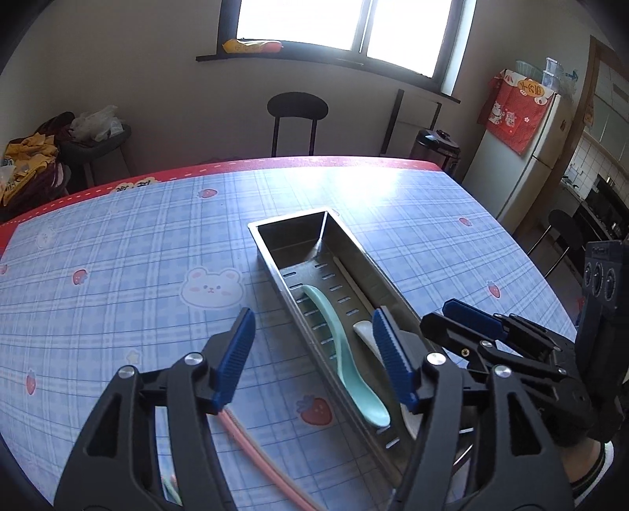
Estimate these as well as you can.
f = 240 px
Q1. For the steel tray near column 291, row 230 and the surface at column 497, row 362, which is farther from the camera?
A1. steel tray near column 291, row 230

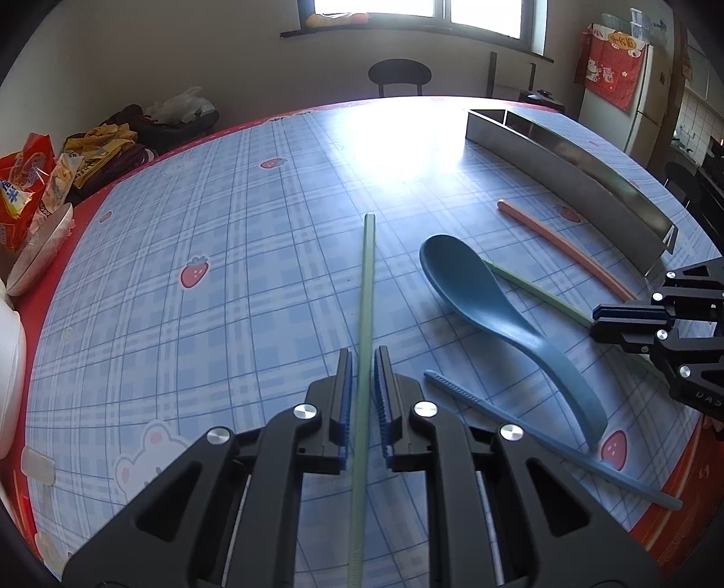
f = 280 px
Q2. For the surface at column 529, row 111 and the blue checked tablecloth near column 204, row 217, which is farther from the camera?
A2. surface at column 529, row 111

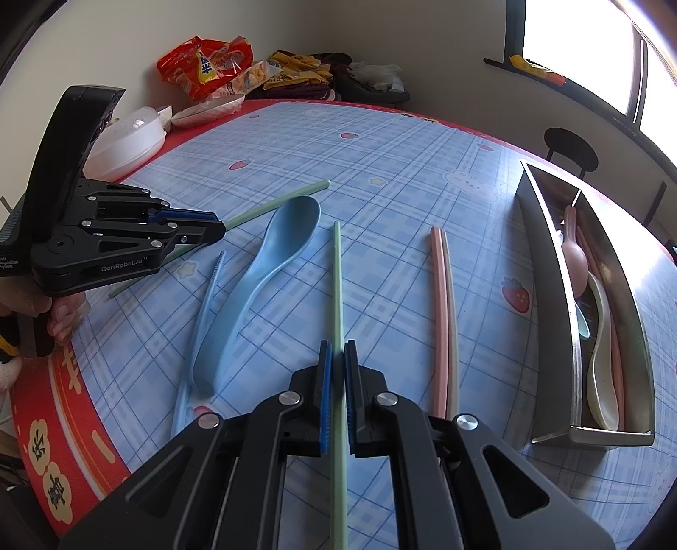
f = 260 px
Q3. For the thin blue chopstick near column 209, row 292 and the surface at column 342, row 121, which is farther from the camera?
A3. surface at column 342, row 121

